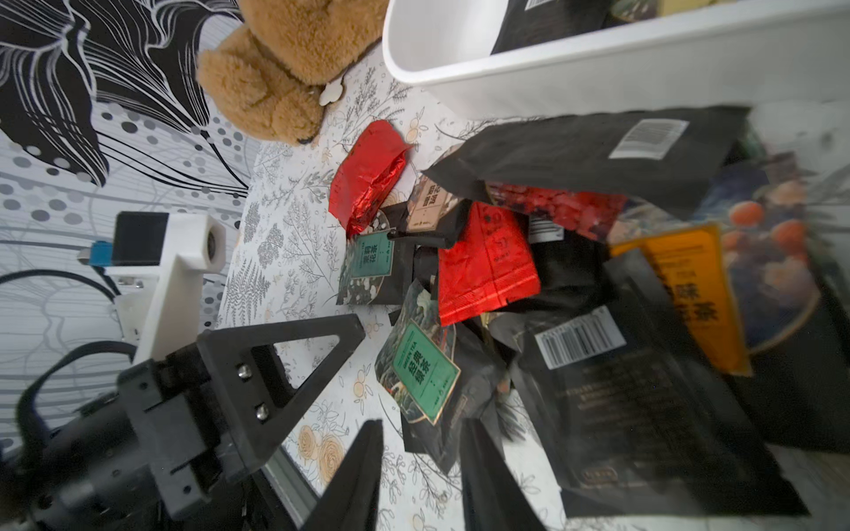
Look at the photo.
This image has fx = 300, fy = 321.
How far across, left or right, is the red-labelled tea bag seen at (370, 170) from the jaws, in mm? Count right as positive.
-43
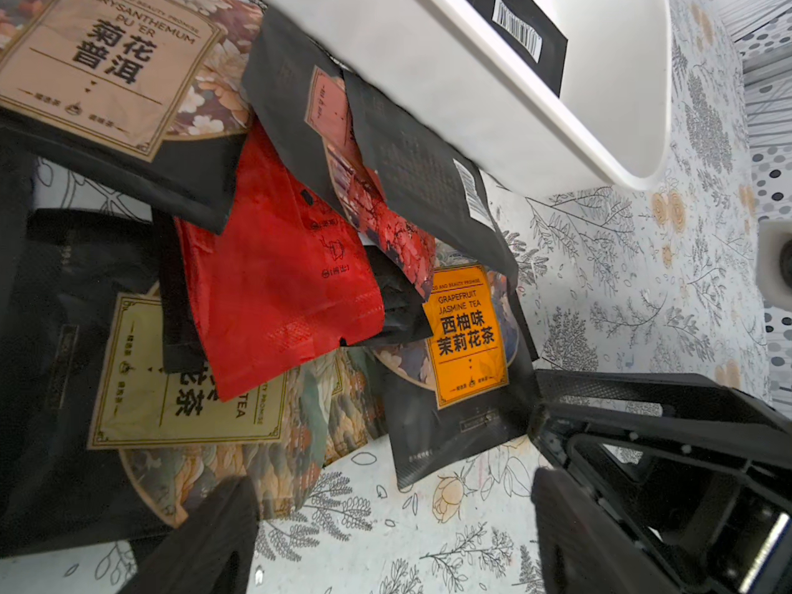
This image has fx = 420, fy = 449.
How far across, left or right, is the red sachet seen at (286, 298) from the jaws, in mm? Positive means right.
-27
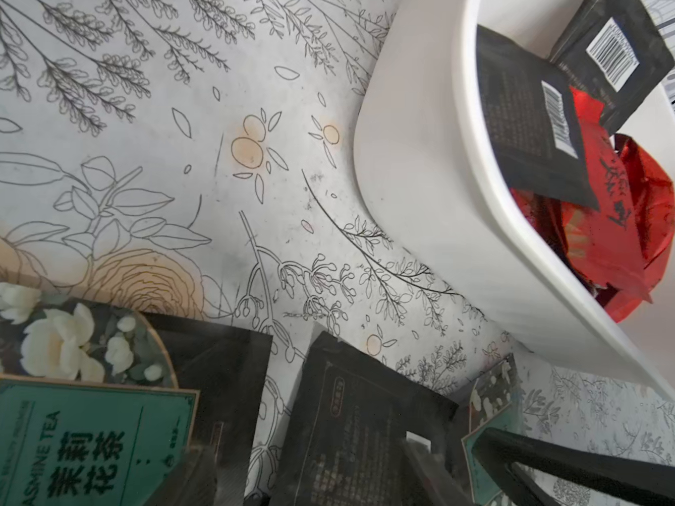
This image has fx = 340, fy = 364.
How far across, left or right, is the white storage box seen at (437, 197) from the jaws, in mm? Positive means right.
+46
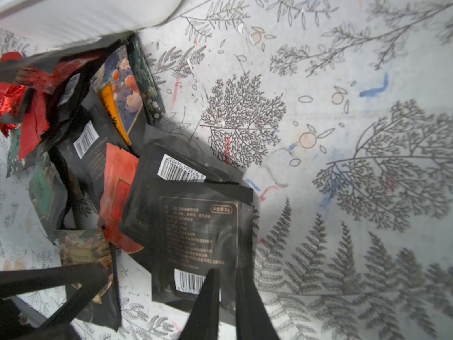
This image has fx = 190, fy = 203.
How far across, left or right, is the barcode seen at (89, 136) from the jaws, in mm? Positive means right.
-121
